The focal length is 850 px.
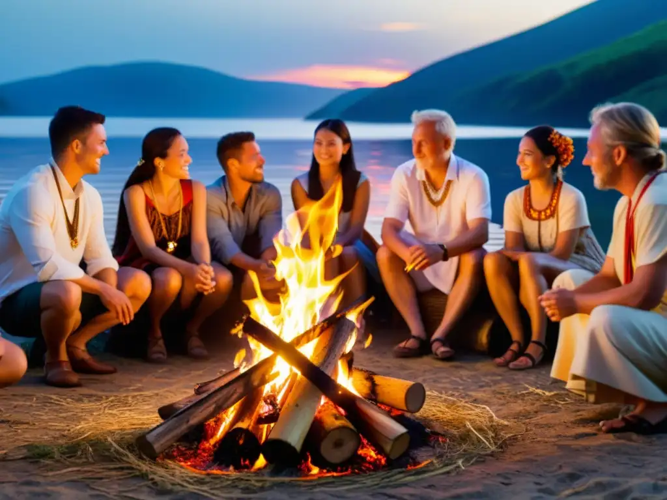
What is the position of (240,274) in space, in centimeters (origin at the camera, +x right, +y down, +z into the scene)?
(-71, 19, 646)

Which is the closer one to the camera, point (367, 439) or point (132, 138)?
point (367, 439)

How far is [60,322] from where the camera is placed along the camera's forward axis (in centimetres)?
515

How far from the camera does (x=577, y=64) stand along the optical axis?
18078 mm

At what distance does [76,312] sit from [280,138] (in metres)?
31.7

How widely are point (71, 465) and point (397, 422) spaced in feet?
4.59

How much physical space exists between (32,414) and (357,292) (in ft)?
8.65

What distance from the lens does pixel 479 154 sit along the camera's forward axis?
2570 centimetres

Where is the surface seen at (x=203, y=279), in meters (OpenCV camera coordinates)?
(-0.90, 0.21, 5.90)

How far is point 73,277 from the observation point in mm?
5156

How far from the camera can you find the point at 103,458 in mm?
3682

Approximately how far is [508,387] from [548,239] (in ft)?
4.17

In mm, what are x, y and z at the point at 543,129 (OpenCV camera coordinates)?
(1466, -843, 5934)

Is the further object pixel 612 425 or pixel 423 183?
pixel 423 183

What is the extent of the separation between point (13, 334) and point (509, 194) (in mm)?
3524

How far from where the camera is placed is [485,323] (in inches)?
243

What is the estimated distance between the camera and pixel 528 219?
604 centimetres

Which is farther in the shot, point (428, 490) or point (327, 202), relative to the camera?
point (327, 202)

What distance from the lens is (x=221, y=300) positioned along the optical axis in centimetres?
618

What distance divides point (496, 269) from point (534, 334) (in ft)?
1.71

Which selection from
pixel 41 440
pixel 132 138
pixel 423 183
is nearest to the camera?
pixel 41 440

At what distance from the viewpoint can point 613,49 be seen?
18641 millimetres

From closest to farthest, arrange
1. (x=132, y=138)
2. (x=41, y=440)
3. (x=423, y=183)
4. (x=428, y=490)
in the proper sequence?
(x=428, y=490) < (x=41, y=440) < (x=423, y=183) < (x=132, y=138)
